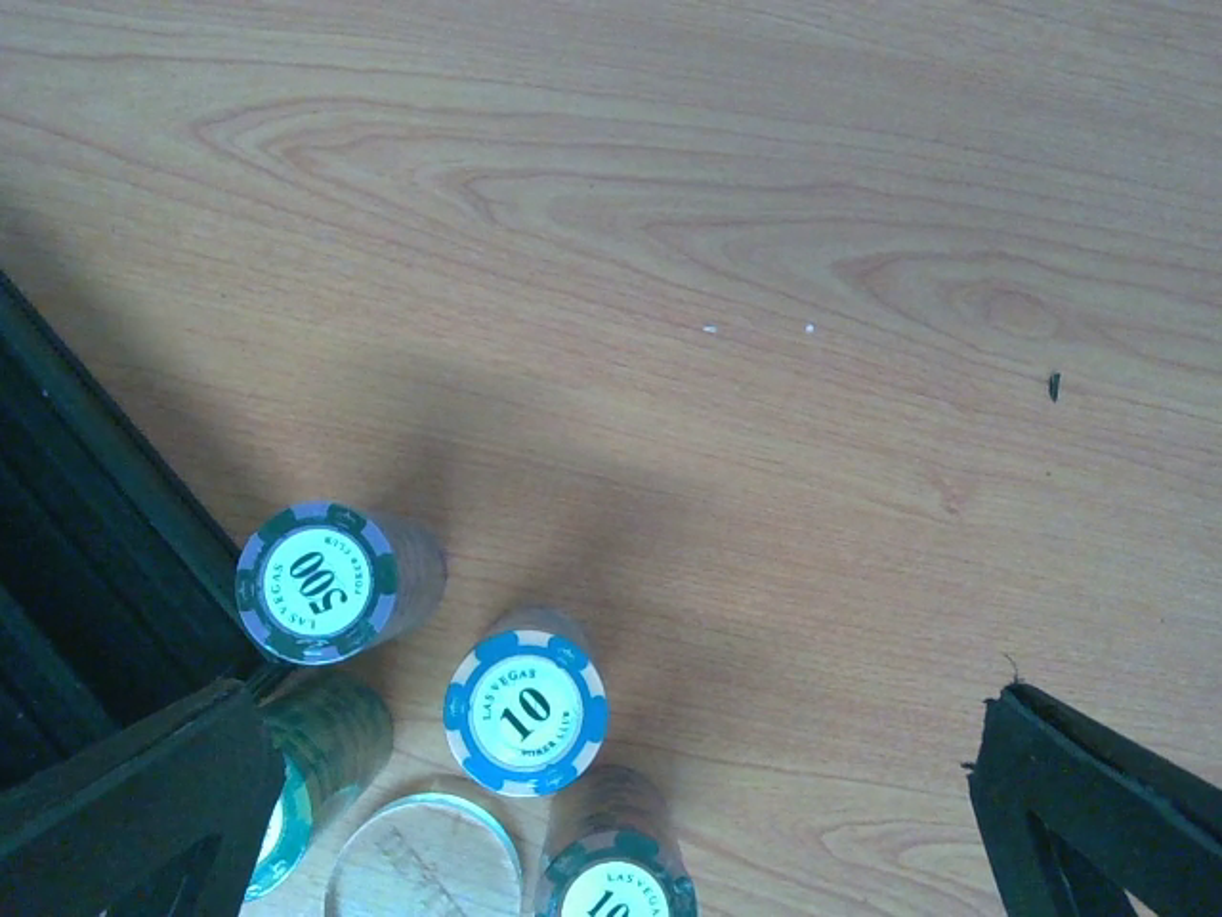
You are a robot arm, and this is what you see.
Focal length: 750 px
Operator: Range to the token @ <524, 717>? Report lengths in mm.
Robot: 183
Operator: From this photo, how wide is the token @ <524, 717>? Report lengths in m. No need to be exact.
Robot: 0.04
